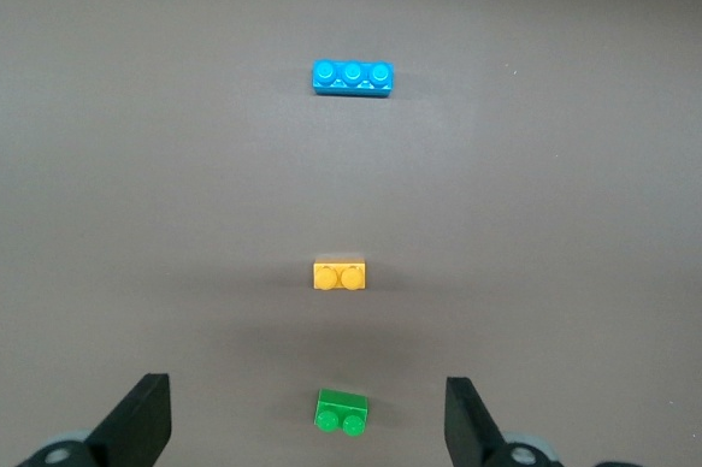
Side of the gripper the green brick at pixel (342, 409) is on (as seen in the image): right
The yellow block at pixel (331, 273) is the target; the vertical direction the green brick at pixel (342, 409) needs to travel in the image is up.
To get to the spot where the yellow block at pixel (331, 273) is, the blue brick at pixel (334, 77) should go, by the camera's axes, 0.003 m to the left, 0.230 m down and 0.013 m forward.
